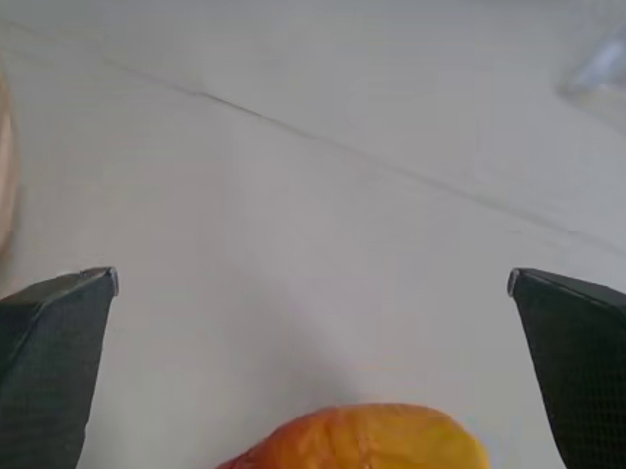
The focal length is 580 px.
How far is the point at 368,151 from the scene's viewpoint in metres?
0.228

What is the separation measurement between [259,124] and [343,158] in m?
0.037

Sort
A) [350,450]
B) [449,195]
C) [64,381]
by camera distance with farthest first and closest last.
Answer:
[449,195] > [350,450] > [64,381]

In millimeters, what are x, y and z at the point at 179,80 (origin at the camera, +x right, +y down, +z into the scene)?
(-56, -64, 236)

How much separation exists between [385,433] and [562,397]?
4.2cm

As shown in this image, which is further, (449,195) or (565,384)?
(449,195)

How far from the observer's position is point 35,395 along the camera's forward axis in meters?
0.066

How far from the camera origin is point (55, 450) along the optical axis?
0.072m

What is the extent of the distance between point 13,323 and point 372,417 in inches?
3.03

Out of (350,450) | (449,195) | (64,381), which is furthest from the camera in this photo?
(449,195)

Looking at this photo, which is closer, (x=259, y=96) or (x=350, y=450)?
(x=350, y=450)

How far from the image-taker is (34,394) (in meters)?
0.066

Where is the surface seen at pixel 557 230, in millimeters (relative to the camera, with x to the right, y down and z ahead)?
(89, -1, 214)

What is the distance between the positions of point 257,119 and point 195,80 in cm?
3.3

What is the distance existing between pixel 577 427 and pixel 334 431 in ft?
0.161

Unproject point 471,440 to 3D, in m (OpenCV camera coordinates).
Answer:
(0.033, 0.044, 0.122)

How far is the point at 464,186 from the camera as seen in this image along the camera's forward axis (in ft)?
0.726

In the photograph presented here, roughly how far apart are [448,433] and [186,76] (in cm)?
17.9

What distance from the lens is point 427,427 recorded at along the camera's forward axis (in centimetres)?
12.1

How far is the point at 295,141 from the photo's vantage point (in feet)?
0.742

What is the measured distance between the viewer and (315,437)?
4.52 inches

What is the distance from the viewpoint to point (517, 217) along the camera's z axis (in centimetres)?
21.5

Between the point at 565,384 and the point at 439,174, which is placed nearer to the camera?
the point at 565,384
